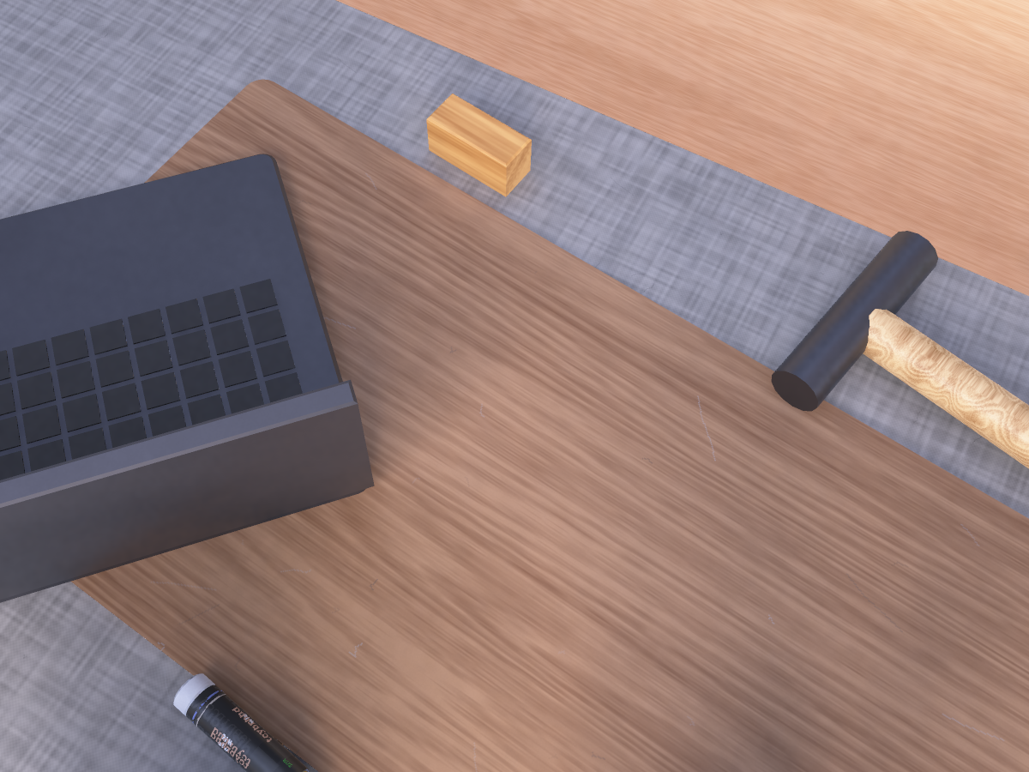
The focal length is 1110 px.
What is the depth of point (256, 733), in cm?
46.5
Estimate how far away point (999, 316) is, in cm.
58.4
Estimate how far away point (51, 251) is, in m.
0.577
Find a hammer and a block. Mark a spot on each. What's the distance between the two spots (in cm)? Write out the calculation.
Hammer: at (899, 351), depth ~ 54.5 cm
Block: at (479, 144), depth ~ 59.5 cm
Gap in the image plane ~ 23.6 cm
Depth gap = 59.5 - 54.5 = 5.0 cm
Straight-line distance = sqrt(gap in the image plane**2 + depth gap**2) = sqrt(23.6**2 + 5.0**2) = 24.1 cm
